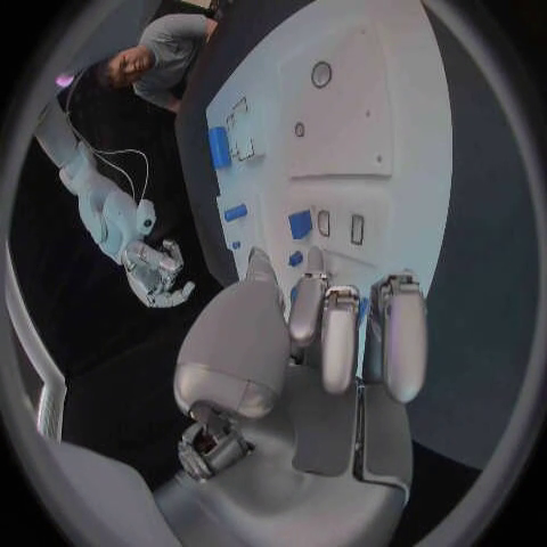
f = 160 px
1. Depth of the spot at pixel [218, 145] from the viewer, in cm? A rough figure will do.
23 cm
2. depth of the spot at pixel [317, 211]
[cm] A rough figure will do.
17 cm
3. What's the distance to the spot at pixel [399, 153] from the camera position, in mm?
89 mm
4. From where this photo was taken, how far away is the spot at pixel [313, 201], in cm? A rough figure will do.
17 cm
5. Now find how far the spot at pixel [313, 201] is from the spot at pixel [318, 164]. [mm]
35 mm
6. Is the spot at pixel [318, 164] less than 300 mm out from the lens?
Yes
